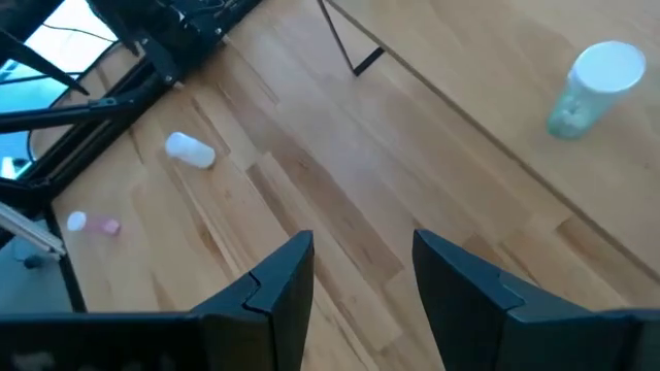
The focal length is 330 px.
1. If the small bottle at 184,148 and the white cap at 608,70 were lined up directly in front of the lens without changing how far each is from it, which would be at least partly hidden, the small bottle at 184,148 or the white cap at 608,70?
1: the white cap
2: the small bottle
2: the small bottle
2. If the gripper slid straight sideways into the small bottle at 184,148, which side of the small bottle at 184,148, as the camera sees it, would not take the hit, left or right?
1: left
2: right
1: left
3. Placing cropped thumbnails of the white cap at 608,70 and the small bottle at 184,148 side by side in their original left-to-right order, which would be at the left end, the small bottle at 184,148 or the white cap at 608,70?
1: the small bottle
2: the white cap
1: the small bottle
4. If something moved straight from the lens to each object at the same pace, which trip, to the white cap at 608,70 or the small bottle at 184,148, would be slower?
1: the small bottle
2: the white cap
1: the small bottle
